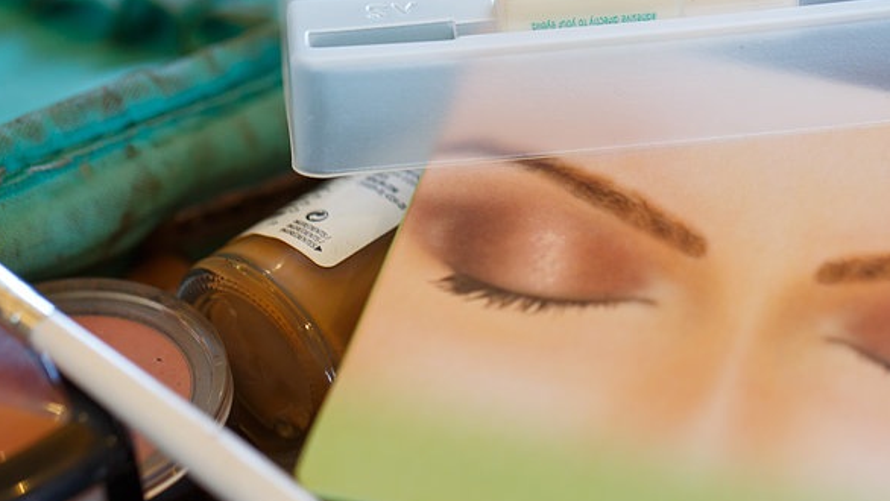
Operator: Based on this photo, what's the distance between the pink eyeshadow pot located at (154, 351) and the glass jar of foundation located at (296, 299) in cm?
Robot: approximately 1.9 centimeters
